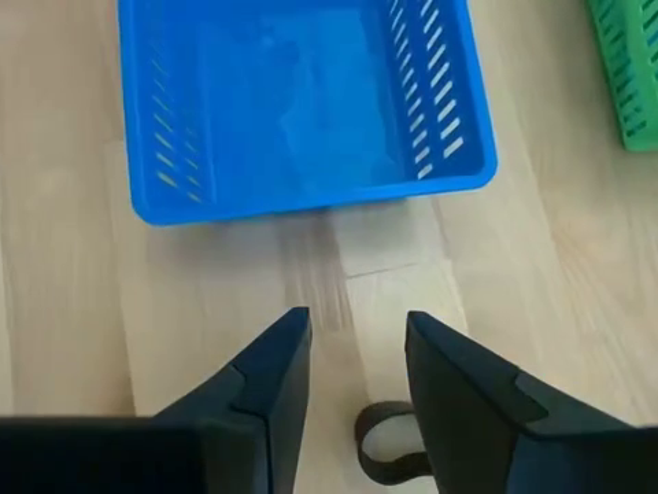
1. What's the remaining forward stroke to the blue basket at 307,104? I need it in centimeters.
The blue basket at 307,104 is 11.4 centimeters ahead.
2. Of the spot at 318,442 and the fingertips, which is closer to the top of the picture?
The fingertips are closer to the top edge than the spot at 318,442.
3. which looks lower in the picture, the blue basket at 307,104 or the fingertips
In the picture, the fingertips appear lower than the blue basket at 307,104.
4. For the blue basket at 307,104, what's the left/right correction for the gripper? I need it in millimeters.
Just about 16 millimeters left.
